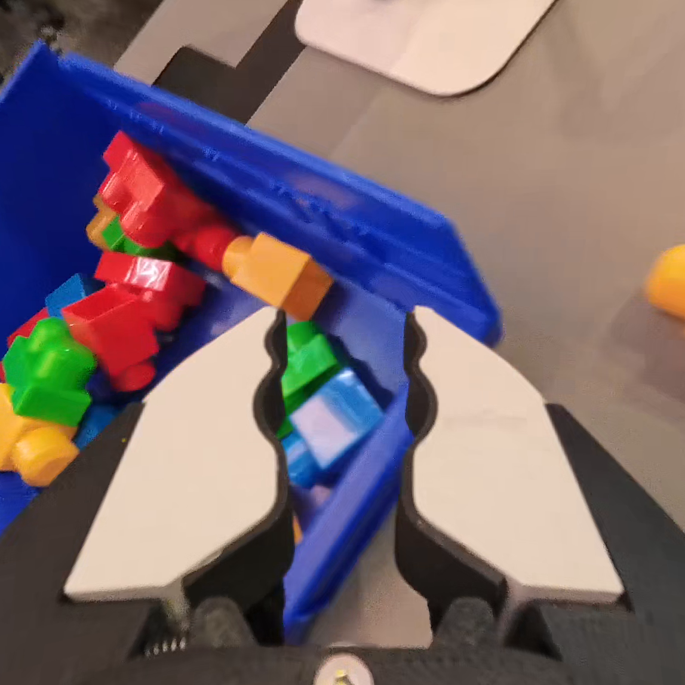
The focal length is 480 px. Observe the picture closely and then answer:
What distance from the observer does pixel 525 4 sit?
0.275m

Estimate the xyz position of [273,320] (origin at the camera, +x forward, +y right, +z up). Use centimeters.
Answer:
(11.7, -1.7, 0.5)

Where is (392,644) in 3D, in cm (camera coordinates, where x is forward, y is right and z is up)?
(21.4, 2.3, -13.7)

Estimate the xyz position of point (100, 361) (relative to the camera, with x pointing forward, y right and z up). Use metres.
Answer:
(0.271, -0.135, -0.011)

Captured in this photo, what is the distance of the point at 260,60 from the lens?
14.06 inches

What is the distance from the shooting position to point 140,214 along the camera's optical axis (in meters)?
0.266

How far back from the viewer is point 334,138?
1.009 feet

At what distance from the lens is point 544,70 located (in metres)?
0.262

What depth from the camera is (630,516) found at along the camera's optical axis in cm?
7.0

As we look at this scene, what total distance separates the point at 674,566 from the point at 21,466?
27.3 centimetres

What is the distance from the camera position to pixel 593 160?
0.237 meters

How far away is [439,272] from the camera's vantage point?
177mm

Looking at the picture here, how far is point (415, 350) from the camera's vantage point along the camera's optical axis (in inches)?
4.45
